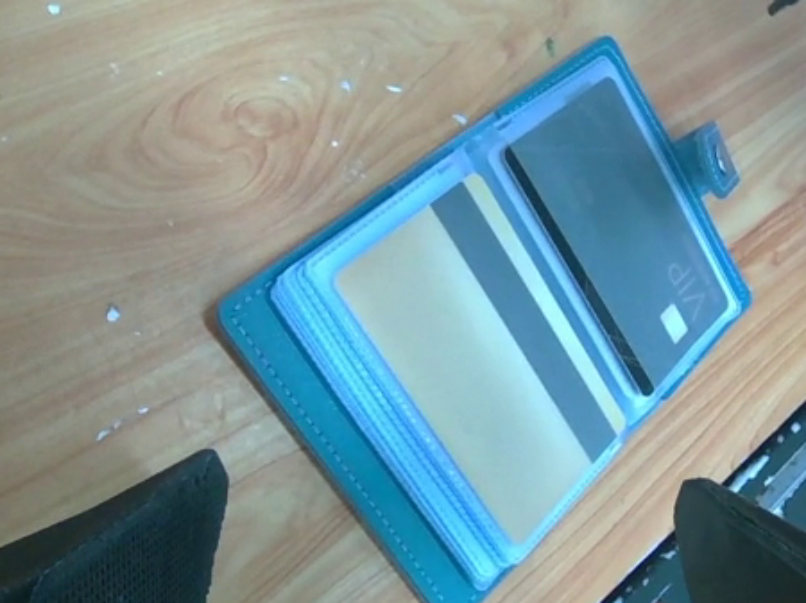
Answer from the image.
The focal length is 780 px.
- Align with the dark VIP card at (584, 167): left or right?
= right
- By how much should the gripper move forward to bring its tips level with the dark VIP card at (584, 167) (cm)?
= 12
